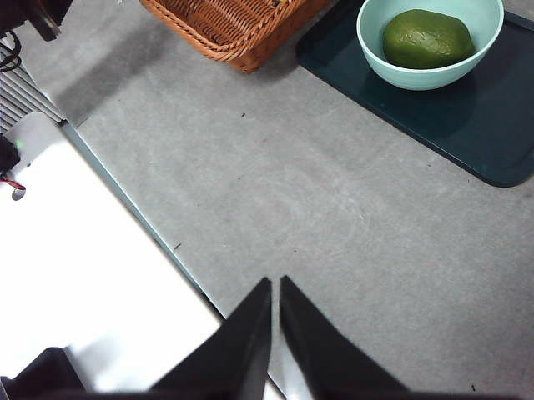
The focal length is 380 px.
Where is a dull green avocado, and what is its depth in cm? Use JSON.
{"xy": [427, 39], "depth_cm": 32.4}
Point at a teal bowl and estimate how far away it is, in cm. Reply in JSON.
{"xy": [417, 79], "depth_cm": 31.8}
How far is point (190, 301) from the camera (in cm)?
34.3
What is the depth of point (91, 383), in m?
0.334
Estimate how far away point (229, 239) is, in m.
0.357
